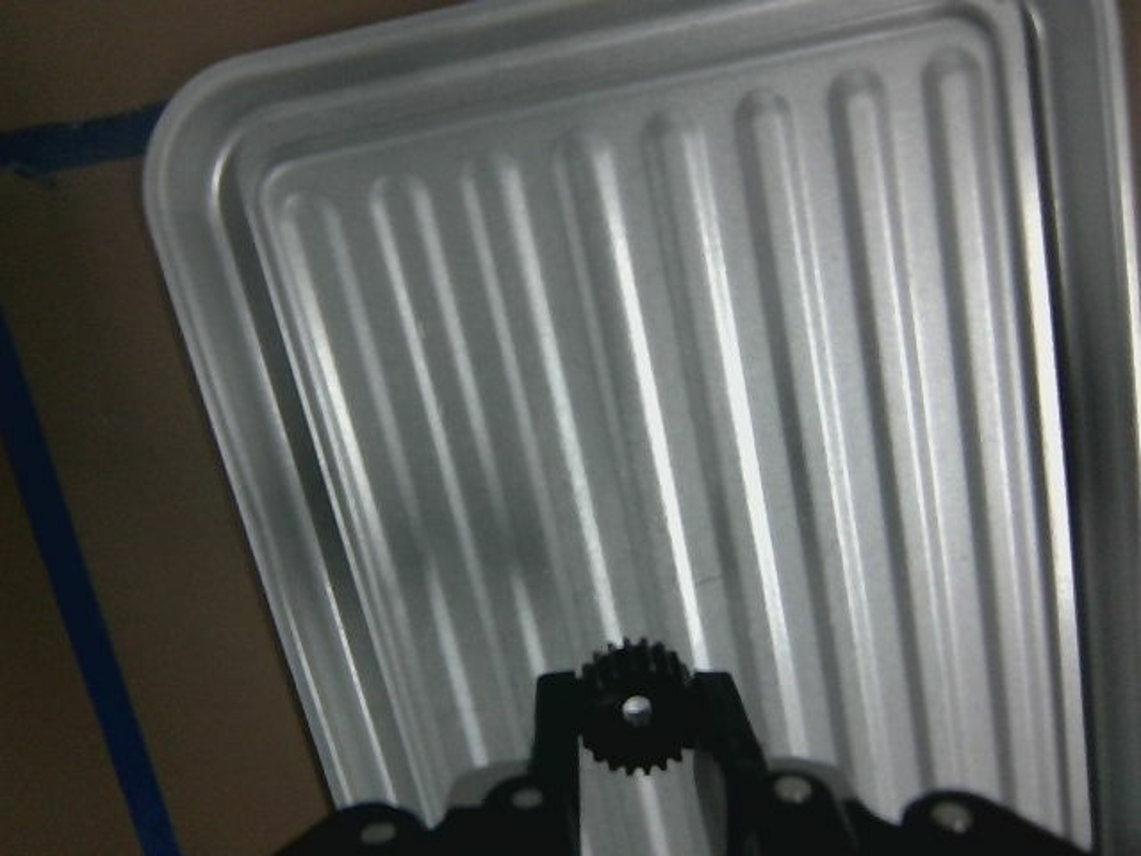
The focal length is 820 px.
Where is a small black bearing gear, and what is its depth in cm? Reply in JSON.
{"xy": [635, 685], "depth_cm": 15.1}
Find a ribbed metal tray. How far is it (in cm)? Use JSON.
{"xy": [603, 320], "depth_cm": 18.6}
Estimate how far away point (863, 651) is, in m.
0.205
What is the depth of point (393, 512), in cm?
19.5
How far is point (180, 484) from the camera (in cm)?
19.5
